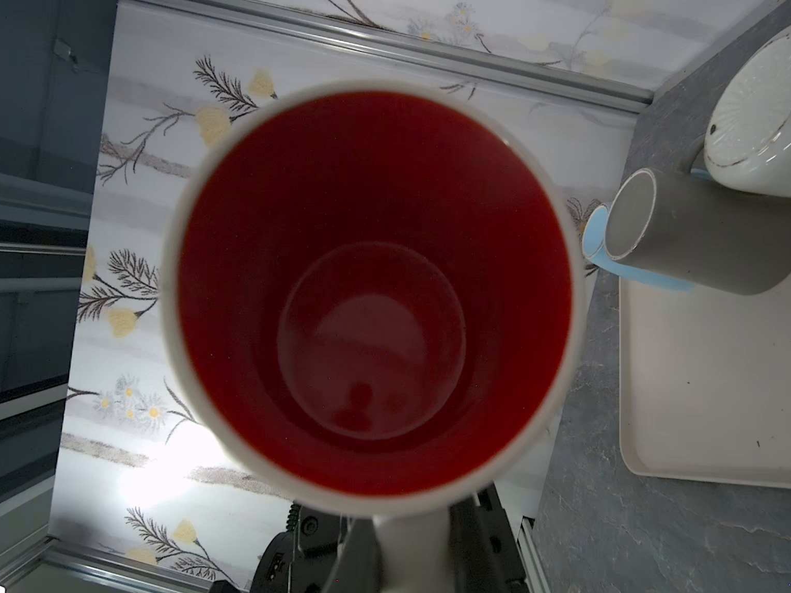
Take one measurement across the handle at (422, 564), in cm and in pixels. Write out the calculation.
True size ≈ 1.2 cm
Edges: (384, 569), (448, 562)
Size in the image = √((448 - 384)² + (569 - 562)²) = 64 px
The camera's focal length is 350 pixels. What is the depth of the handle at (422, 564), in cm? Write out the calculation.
Distance from the camera = focal length · true size / size in the image = 350 · 1.2 / 64 = 6.6 cm
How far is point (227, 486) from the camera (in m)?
0.697
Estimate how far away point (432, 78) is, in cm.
62.5
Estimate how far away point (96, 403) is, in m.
0.694
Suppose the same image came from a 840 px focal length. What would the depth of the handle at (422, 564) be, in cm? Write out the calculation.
Distance from the camera = focal length · true size / size in the image = 840 · 1.2 / 64 = 15.8 cm
